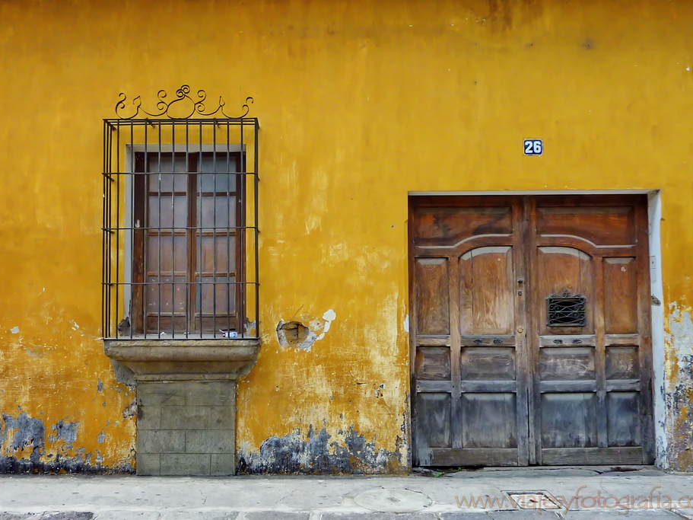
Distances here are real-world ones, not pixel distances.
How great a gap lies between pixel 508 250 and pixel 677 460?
2.01 meters

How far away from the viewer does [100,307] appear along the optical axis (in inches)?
175

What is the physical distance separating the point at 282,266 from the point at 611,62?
2.99 meters

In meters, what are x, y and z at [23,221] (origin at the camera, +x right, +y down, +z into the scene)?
(-2.47, -0.30, 4.47)

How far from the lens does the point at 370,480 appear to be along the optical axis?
4.30 m

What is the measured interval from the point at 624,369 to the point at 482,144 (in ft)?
6.94

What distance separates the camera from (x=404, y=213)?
4.46m

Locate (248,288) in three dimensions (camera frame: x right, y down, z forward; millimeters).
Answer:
(-749, 215, 4481)

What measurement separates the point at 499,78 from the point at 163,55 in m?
2.61

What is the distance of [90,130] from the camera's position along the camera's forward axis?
450 centimetres

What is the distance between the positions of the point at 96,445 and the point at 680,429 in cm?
440

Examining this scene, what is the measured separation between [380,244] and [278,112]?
1.28 meters

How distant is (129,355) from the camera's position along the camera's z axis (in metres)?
4.21

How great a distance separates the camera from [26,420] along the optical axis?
4.41 m

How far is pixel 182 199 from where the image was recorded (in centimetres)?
468

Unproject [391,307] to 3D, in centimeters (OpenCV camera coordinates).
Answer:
(34, 36, 446)

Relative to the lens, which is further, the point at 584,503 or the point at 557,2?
the point at 557,2

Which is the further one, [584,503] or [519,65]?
[519,65]

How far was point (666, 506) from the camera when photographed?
12.6ft

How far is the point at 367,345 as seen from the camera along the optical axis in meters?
4.45
